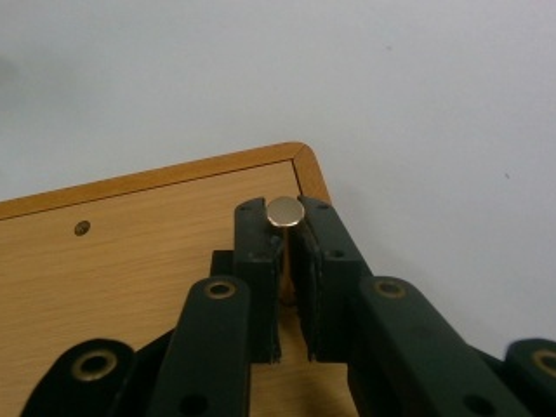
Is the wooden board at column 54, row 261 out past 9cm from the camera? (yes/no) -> Yes
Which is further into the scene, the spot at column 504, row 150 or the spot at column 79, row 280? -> The spot at column 504, row 150
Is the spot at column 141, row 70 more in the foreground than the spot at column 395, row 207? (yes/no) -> No
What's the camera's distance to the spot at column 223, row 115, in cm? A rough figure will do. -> About 21cm
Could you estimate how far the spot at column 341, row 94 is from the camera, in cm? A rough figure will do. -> About 22cm
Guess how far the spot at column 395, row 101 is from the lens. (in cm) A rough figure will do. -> About 22cm
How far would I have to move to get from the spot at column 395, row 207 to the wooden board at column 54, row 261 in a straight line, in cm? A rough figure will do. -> About 14cm
